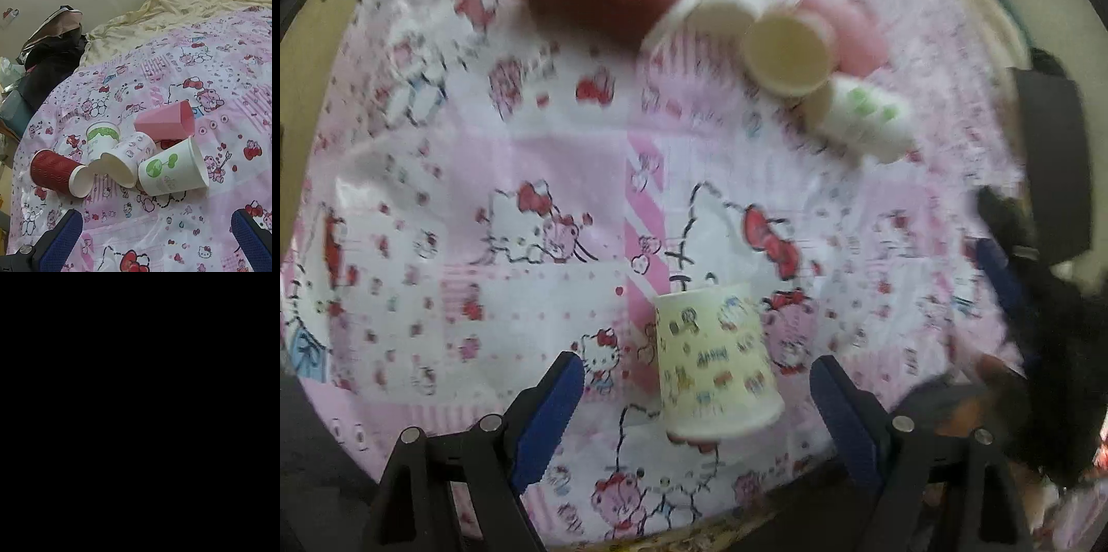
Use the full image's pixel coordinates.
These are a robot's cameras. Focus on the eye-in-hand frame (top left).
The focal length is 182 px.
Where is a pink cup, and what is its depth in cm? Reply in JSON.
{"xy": [165, 123], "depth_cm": 27.9}
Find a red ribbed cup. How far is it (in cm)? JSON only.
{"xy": [58, 174], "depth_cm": 29.1}
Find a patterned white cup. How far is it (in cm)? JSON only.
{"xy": [129, 157], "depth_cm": 25.0}
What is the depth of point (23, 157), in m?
0.477
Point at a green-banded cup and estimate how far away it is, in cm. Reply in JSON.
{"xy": [102, 139], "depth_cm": 31.1}
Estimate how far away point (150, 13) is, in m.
0.998
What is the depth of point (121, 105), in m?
0.456
